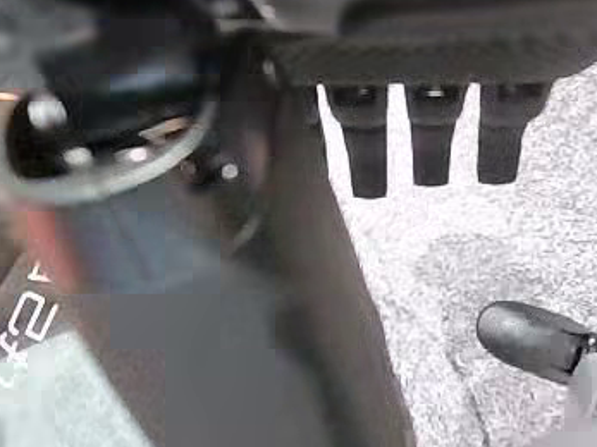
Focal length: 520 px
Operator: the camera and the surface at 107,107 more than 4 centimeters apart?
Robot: yes
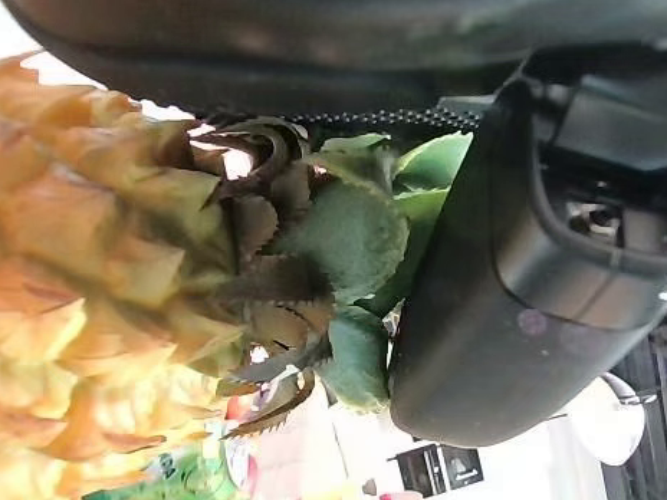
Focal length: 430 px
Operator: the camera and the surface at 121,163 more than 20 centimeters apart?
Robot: no
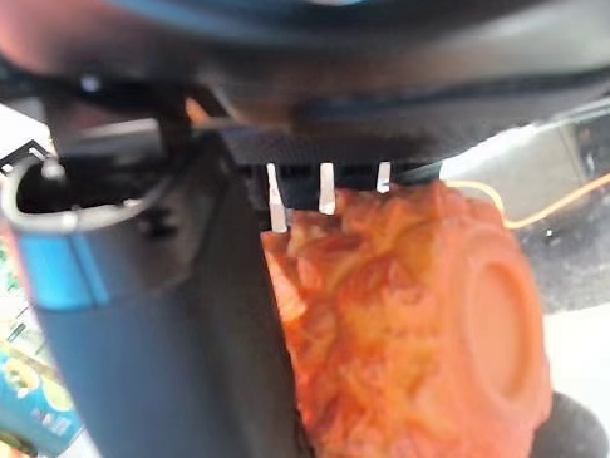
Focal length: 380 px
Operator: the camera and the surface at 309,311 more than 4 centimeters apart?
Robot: yes
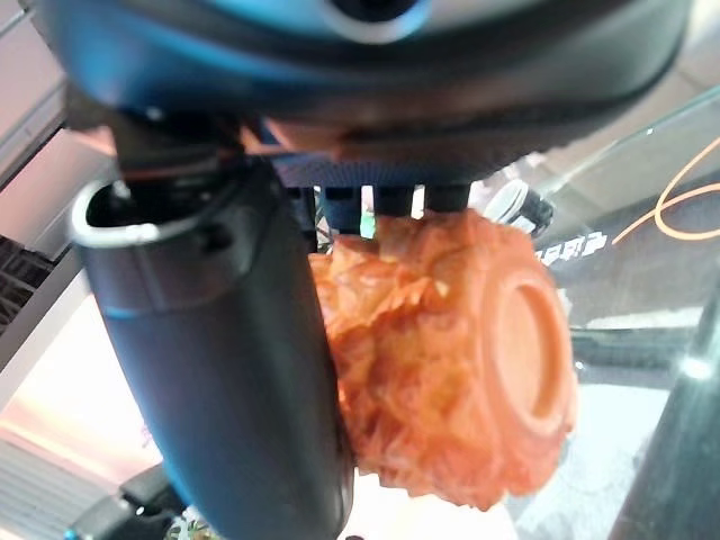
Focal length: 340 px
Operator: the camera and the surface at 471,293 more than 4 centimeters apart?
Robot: yes
